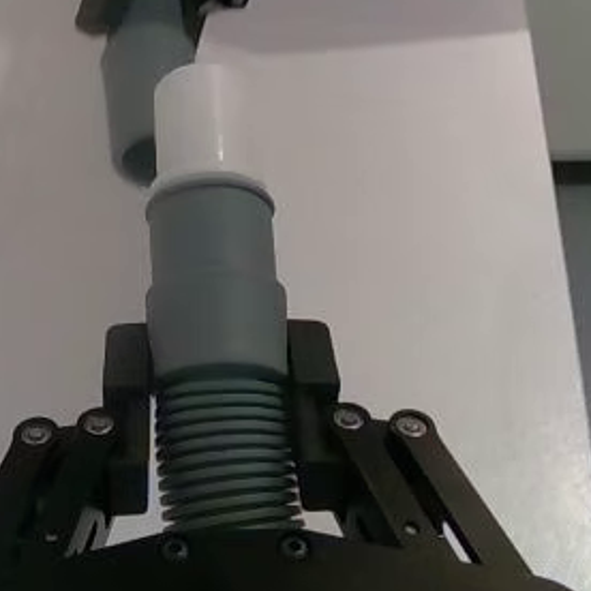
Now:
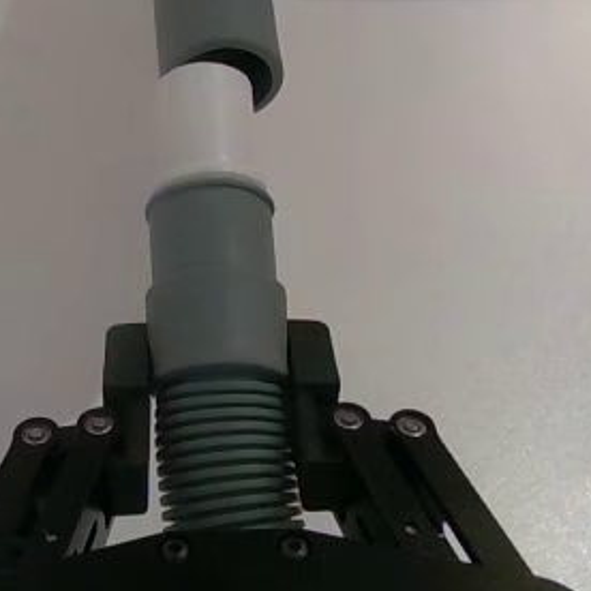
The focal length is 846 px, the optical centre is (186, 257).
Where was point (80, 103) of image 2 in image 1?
[64, 167]
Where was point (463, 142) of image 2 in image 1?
[399, 177]
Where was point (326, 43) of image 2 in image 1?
[278, 96]
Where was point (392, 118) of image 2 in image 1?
[337, 160]
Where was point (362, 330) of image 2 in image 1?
hidden
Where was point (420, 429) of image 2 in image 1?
on the gripper
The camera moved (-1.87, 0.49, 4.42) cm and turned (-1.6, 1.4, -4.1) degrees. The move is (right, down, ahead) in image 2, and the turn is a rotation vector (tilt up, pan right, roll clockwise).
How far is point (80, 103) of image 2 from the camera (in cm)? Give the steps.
Match in image 1: (64, 167)
Lens distortion: small
With the camera's turn undone = (64, 167) rotated by (1.6, -1.4, 4.1) degrees = (50, 133)
Parallax in x = 50 - 80 = -30 px
Pixels from centre = 50 - 186 = -136 px
Depth = (focal length * move right - pixels from centre * move ahead) / parallax = (846 * (-1.87) - (-136) * 4.42) / (-30) = (-1582.02 - (-601.12)) / (-30) = -980.9 / (-30) = 32.7 cm
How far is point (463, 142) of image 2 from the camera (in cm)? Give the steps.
Match in image 1: (399, 177)
Lens distortion: small
With the camera's turn undone = (399, 177) rotated by (1.6, -1.4, 4.1) degrees = (384, 168)
Parallax in x = 384 - 463 = -79 px
Pixels from centre = 384 - 186 = 198 px
Depth = (focal length * move right - pixels from centre * move ahead) / parallax = (846 * (-1.87) - 198 * 4.42) / (-79) = (-1582.02 - 875.16) / (-79) = -2457.18 / (-79) = 31.1 cm
